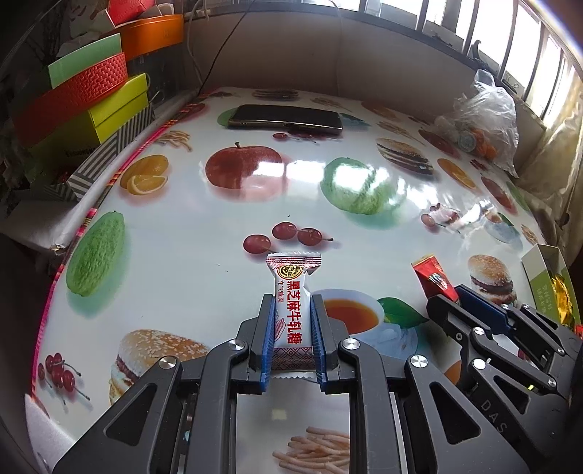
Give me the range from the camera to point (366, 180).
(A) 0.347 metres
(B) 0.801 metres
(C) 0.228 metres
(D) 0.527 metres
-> C
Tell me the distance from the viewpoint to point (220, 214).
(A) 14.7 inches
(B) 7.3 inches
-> B
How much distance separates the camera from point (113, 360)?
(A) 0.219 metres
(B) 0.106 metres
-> B
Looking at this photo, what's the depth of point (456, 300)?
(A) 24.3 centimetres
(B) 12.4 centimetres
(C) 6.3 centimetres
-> B
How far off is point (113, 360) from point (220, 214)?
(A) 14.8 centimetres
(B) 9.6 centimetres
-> A
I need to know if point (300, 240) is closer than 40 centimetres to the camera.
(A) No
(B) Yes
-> B
